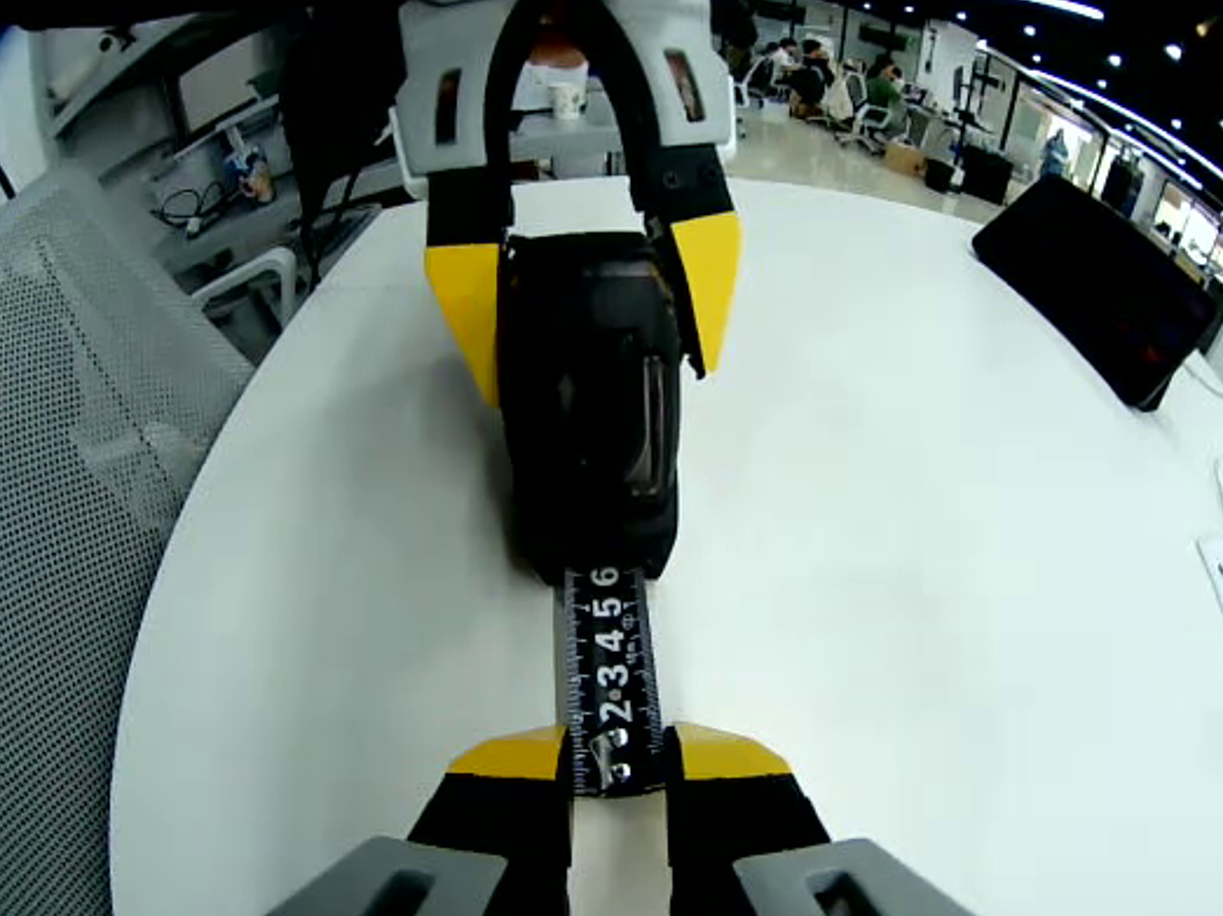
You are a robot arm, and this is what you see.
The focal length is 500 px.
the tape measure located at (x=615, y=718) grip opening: 2.3 cm
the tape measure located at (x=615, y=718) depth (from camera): 11.9 cm
